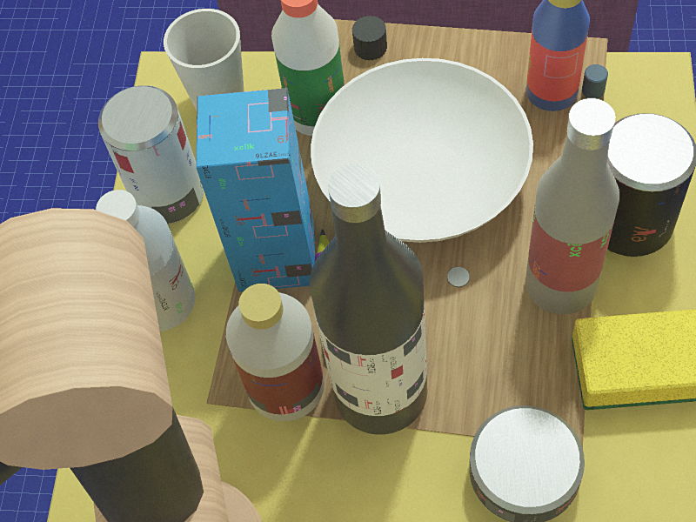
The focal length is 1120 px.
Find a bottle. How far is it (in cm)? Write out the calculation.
Position in the image: (307, 59)
Endpoints: (279, 70), (341, 61)
Size in the image = sqrt((341 - 279)^2 + (70 - 61)^2) = 63 px
Real size: about 5.4 cm
Depth = focal length * real size / size in the image = 1120 * 5.4 / 63 = 96.0 cm
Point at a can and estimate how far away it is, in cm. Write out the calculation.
Position in the image: (151, 150)
Endpoints: (115, 167), (189, 142)
Size in the image = sqrt((189 - 115)^2 + (167 - 142)^2) = 78 px
Real size: about 6.4 cm
Depth = focal length * real size / size in the image = 1120 * 6.4 / 78 = 91.9 cm
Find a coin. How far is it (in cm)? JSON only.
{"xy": [458, 277], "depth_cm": 95.0}
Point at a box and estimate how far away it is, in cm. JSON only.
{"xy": [256, 186], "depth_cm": 82.2}
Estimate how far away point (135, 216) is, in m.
0.836
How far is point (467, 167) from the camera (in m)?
1.002
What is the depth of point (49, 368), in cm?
46.9
